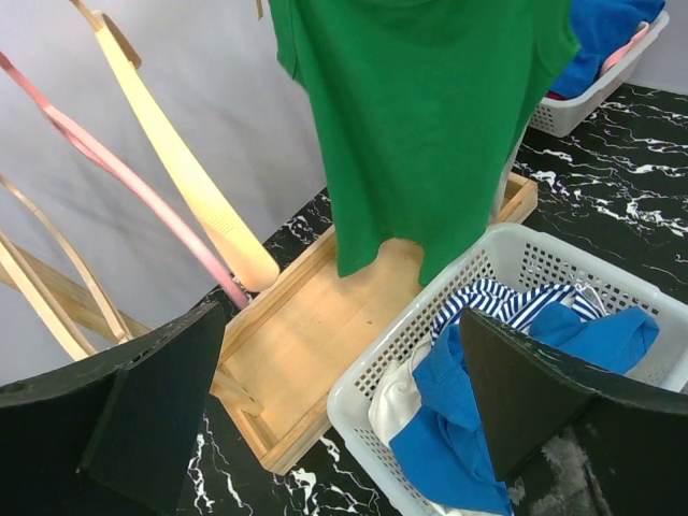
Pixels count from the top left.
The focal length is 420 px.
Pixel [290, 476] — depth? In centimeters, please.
57.0
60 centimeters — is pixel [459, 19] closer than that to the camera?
yes
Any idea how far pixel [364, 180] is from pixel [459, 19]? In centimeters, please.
21.2
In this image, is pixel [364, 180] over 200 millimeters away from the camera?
yes
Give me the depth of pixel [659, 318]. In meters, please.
0.434
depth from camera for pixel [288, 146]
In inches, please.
30.6
